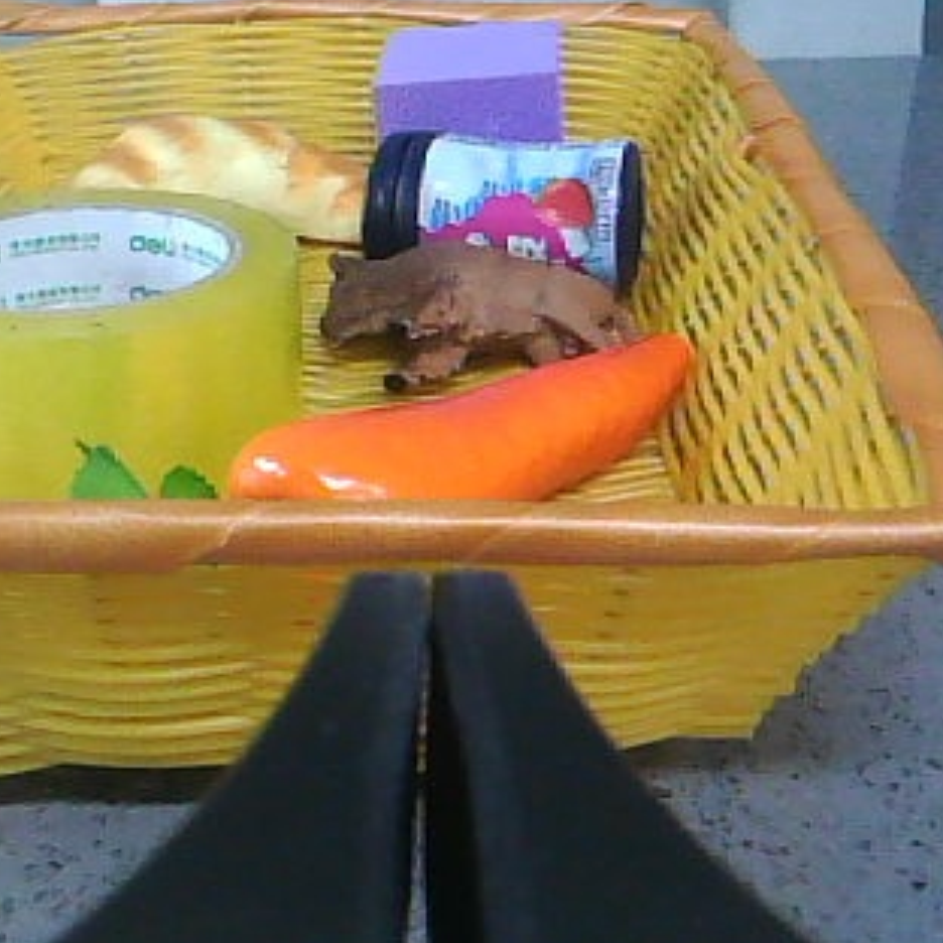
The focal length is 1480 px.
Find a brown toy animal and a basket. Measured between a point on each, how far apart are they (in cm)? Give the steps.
Brown toy animal: pixel (466, 303), depth: about 39.3 cm
Basket: pixel (194, 533), depth: about 20.7 cm
Gap across the image: about 5.5 cm
Depth gap = 39.3 - 20.7 = 18.6 cm
Distance = sqrt(gap across the image^2 + depth gap^2) = sqrt(5.5^2 + 18.6^2) = 19.4 cm
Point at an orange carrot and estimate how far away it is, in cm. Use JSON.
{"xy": [466, 430], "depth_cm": 30.7}
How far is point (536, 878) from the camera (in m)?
0.072
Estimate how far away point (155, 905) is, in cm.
6.9
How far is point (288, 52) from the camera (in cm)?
55.8
